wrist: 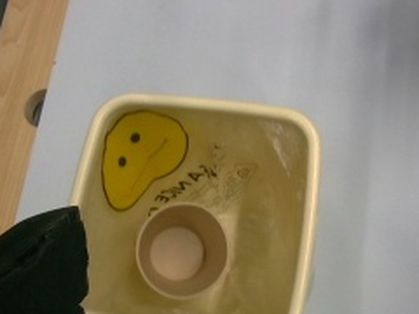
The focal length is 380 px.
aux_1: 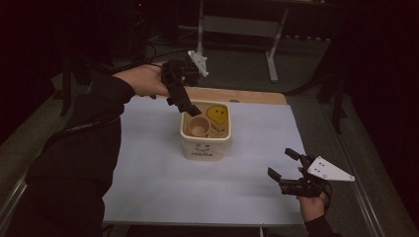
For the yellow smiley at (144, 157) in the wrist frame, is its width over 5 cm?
Yes
